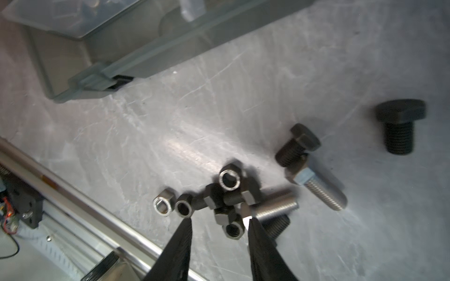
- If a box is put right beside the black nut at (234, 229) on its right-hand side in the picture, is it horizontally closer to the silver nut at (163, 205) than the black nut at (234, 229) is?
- No
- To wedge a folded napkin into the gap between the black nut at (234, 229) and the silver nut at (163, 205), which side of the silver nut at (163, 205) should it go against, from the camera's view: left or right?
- Right
